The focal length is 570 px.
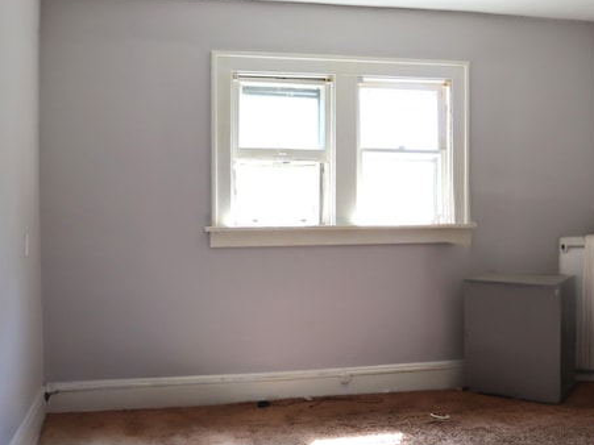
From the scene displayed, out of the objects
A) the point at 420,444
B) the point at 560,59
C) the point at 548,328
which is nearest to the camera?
the point at 420,444

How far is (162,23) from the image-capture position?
3.34 meters

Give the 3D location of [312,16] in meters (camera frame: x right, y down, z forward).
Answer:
(0.09, -1.25, 3.53)

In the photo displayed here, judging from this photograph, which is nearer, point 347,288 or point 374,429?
point 374,429

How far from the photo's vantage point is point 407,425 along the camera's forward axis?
3012mm

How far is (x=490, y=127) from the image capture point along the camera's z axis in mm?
3799

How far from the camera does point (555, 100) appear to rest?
3.91 metres

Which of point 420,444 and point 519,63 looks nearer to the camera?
point 420,444

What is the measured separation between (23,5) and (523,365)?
3313 millimetres

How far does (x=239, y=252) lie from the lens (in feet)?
11.2

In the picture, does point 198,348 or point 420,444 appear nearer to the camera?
point 420,444

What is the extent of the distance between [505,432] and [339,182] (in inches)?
65.5

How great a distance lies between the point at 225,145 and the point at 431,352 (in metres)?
1.85

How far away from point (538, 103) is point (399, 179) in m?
1.07

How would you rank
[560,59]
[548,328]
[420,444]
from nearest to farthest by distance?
[420,444] → [548,328] → [560,59]

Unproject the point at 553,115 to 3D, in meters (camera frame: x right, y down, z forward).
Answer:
(1.70, -0.71, 3.91)

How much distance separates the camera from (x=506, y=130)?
12.6ft

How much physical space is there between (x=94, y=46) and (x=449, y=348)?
9.36 feet

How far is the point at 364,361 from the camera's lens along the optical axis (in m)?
3.59

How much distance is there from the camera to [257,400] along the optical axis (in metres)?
3.41

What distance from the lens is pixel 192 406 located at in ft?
10.8

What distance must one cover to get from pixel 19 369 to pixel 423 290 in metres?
2.39

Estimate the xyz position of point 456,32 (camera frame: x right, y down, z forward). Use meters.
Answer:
(1.01, -1.21, 3.75)
